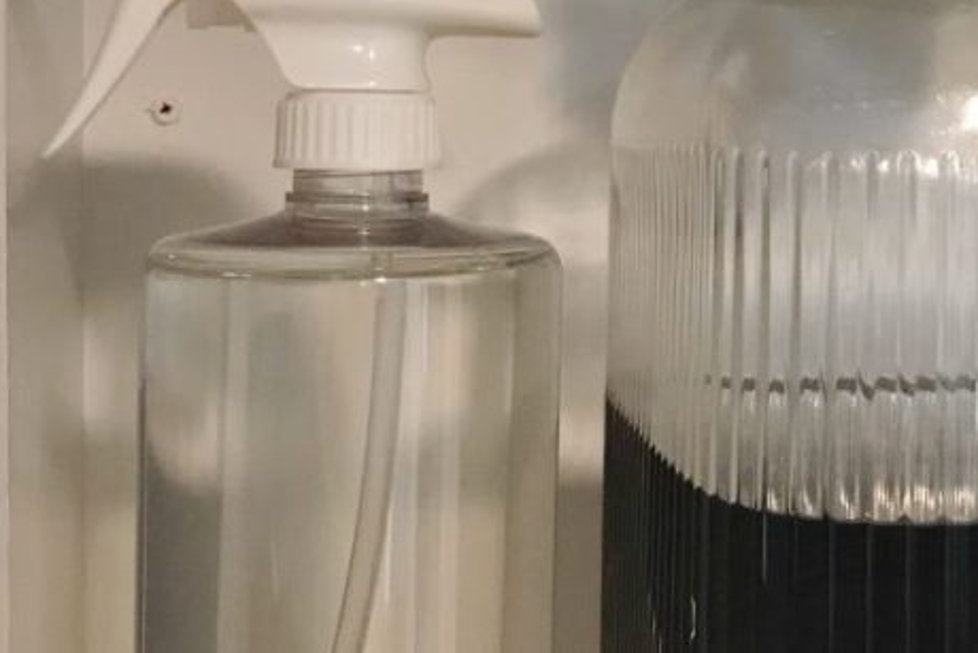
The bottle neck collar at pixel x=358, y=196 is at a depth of 58.4 cm.
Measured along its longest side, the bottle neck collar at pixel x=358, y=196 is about 2.9 cm.
